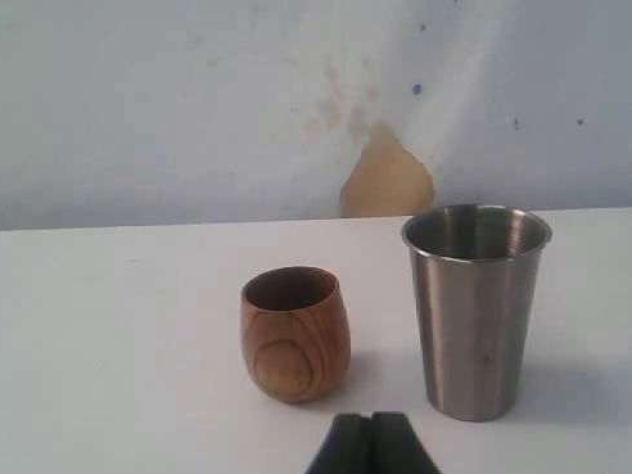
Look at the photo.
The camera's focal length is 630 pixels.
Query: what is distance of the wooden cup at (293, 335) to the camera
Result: I'd estimate 38 cm.
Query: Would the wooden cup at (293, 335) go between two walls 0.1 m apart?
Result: Yes.
